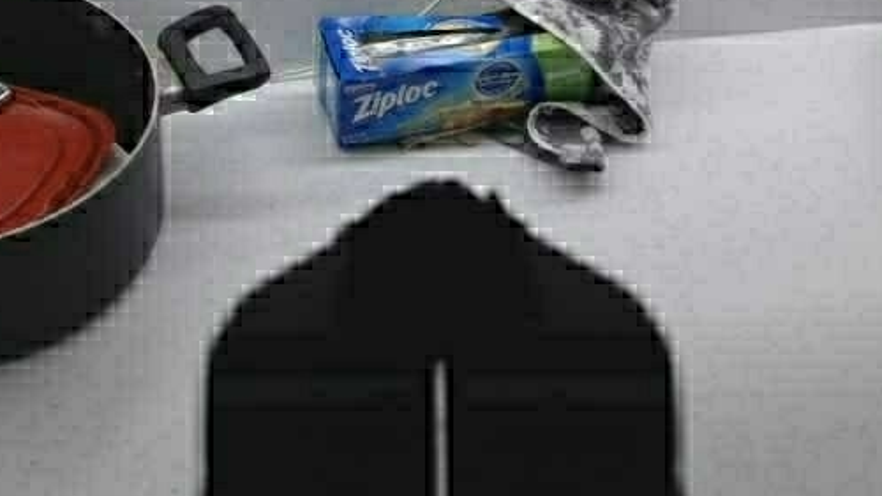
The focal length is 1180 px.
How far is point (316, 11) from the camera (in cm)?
79.5
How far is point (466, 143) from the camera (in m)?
0.801
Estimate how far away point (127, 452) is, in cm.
59.5
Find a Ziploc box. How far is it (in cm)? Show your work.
Pixel: (396, 76)
Endpoints: (318, 81), (595, 77)
Apparent size = sqrt((595 - 318)^2 + (81 - 77)^2) = 277 px
Actual size: about 18.8 cm
Depth = focal length * actual size / apparent size = 1180 * 18.8 / 277 = 80.1 cm
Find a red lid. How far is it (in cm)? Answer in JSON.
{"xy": [4, 170], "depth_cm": 69.3}
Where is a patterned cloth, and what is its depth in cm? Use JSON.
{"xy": [607, 0], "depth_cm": 80.2}
